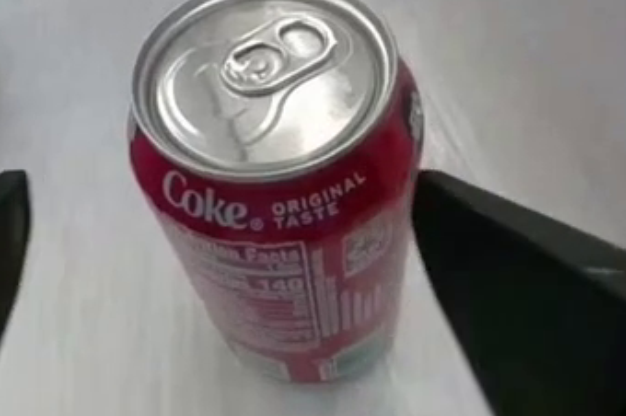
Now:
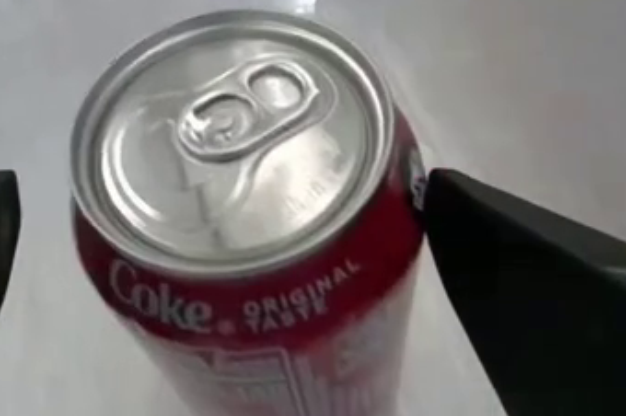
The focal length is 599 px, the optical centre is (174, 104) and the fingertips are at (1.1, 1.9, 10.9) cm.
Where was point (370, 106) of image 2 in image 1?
[379, 55]
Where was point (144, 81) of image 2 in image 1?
[192, 32]
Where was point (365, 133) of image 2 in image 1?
[373, 75]
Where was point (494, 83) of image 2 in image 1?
[501, 52]
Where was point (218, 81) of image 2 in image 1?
[254, 33]
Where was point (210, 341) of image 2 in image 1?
[244, 236]
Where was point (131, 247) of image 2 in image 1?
[184, 159]
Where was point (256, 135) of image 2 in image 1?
[285, 75]
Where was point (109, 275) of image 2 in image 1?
[162, 184]
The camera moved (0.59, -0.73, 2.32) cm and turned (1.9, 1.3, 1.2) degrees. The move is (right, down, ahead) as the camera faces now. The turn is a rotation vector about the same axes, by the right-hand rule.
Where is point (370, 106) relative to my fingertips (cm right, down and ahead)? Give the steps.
In image 1: (379, 55)
Lens distortion: small
With the camera's turn undone = (379, 55) rotated by (-1.9, -1.3, -1.2) degrees = (363, 71)
Parallax in y = 71 - 106 = -35 px
Pixels from centre = 71 - 104 = -33 px
Depth = (focal length * move down - pixels from centre * move ahead) / parallax = (599 * (-0.73) - (-33) * 2.32) / (-35) = (-437.27 - (-76.56)) / (-35) = -360.71 / (-35) = 10.3 cm
Right of the camera = (x - centre x) * depth / focal length = (370 - 174) * 10.3 / 599 = 3.4 cm
Down from the camera = (y - centre y) * depth / focal length = (106 - 104) * 10.3 / 599 = 0.0 cm
From the fingertips = (right, down, depth) - fingertips = (3.4, 0.0, 10.3) - (1.1, 1.9, 10.9) = (2.3, -1.9, -0.6) cm
Between the fingers? no
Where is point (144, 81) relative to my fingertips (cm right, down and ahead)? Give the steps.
In image 1: (192, 32)
Lens distortion: small
With the camera's turn undone = (192, 32) rotated by (-1.9, -1.3, -1.2) degrees = (177, 52)
Parallax in x = 177 - 144 = 33 px
Pixels from centre = 177 - 174 = 3 px
Depth = (focal length * move right - pixels from centre * move ahead) / parallax = (599 * 0.59 - 3 * 2.32) / 33 = (353.41 - 6.96) / 33 = 346.45 / 33 = 10.5 cm
Right of the camera = (x - centre x) * depth / focal length = (144 - 174) * 10.5 / 599 = -0.5 cm
Down from the camera = (y - centre y) * depth / focal length = (81 - 104) * 10.5 / 599 = -0.4 cm
From the fingertips = (right, down, depth) - fingertips = (-0.5, -0.4, 10.5) - (1.1, 1.9, 10.9) = (-1.6, -2.3, -0.4) cm
Between the fingers? no
